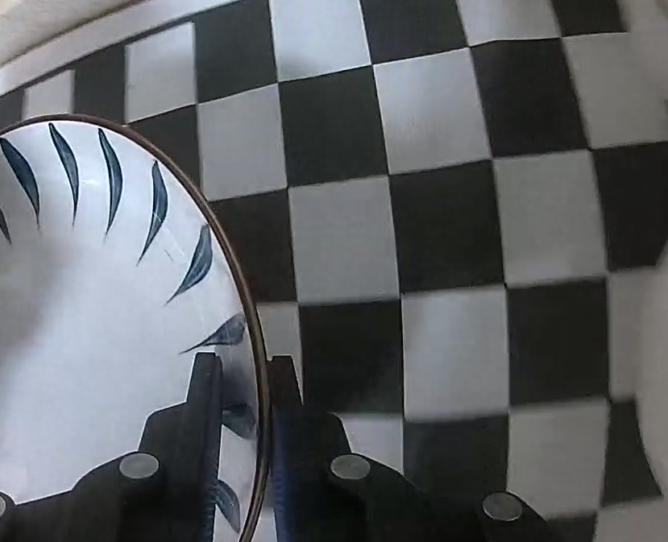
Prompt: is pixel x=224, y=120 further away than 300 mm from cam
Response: No.

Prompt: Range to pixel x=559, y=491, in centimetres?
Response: 15.4

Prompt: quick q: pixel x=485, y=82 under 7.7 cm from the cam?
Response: No.

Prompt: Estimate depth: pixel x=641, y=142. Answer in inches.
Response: 5.8

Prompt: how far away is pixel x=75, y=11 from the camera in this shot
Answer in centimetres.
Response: 19.7

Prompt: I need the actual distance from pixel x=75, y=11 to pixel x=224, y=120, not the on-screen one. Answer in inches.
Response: 4.2

